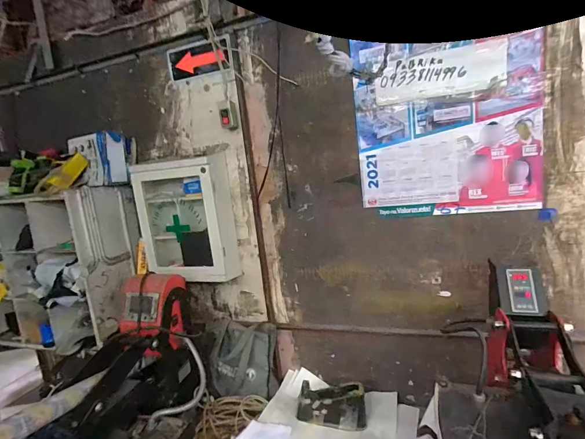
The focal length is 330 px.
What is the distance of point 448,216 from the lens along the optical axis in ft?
3.035

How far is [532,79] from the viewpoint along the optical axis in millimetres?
811

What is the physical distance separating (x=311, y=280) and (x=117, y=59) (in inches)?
39.44

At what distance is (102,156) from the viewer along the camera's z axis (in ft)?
3.644

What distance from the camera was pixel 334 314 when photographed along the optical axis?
1.081 m

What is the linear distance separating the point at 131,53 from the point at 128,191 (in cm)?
46.9

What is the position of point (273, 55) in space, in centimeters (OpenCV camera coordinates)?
(-5.6, -48.5, 96.4)

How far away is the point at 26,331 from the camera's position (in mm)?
1292

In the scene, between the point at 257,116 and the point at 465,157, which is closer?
the point at 465,157

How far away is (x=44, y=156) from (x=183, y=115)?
0.531m

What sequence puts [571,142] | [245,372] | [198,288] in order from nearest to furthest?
[571,142]
[245,372]
[198,288]

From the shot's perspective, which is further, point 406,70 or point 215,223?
point 215,223

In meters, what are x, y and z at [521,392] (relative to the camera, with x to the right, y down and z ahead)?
(0.438, 0.330, 0.621)

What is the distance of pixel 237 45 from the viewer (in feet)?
3.278

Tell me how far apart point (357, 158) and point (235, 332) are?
2.165 feet

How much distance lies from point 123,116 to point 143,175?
0.914 ft

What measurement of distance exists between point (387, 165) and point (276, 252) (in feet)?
1.497

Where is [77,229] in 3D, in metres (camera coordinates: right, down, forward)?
(-0.665, 0.031, 1.005)

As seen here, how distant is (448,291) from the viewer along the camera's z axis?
37.38 inches

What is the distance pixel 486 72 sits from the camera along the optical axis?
836 mm

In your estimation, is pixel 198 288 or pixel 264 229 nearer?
pixel 264 229

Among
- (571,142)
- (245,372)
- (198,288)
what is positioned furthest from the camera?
(198,288)

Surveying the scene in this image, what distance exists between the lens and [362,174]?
970 millimetres
